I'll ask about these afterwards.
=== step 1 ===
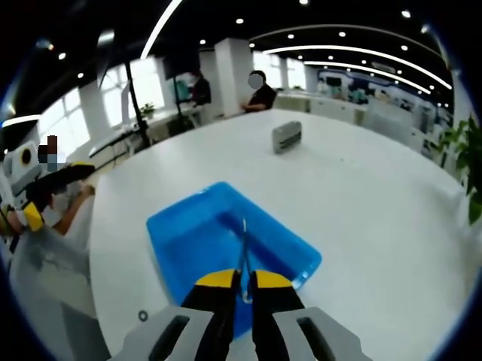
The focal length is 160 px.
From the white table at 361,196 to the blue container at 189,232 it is 0.31 m.
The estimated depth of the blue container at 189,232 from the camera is 0.22 m.
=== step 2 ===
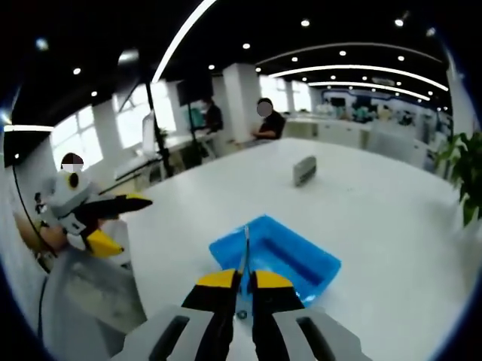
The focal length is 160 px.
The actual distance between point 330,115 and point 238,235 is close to 5.43 m.
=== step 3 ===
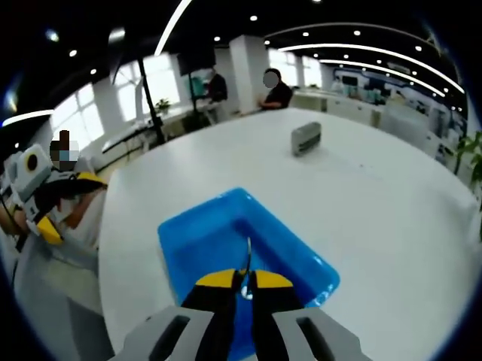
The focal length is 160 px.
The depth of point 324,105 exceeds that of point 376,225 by 2.58 m.
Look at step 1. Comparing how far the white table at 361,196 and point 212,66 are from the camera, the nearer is the white table at 361,196.
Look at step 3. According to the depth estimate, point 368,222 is 0.19 m from the camera.
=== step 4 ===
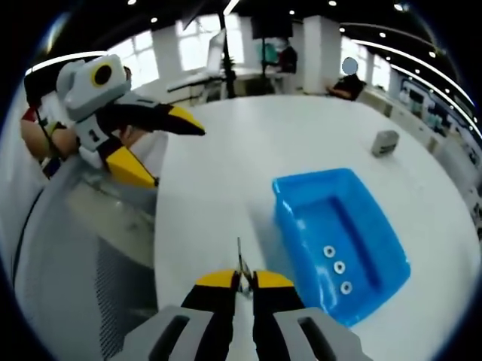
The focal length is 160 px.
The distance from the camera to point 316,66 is 2.37 m.
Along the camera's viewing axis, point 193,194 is 0.24 m out.
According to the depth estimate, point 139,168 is 0.10 m from the camera.
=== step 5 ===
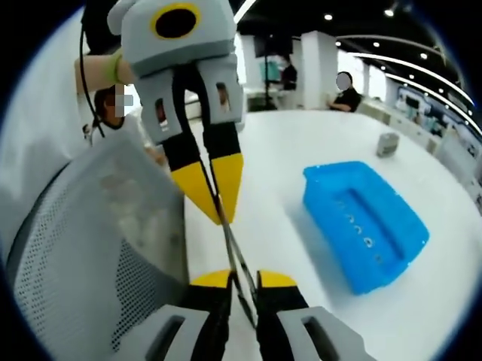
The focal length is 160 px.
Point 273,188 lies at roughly 0.25 m from the camera.
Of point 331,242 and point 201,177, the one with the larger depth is point 331,242.
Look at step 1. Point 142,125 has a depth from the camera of 0.72 m.
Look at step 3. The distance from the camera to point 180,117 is 1.76 m.
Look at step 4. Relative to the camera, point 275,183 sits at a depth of 0.17 m.
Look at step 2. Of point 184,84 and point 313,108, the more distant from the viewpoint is point 313,108.
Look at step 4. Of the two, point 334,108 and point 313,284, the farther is point 334,108.
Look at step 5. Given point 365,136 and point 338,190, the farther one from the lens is point 365,136.
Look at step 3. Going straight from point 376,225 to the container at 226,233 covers 0.24 m.
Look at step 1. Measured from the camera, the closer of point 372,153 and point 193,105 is point 372,153.
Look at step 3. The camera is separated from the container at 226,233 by 0.22 m.
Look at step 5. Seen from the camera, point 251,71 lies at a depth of 3.21 m.
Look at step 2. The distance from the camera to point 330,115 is 4.15 m.
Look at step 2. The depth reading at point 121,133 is 2.79 m.
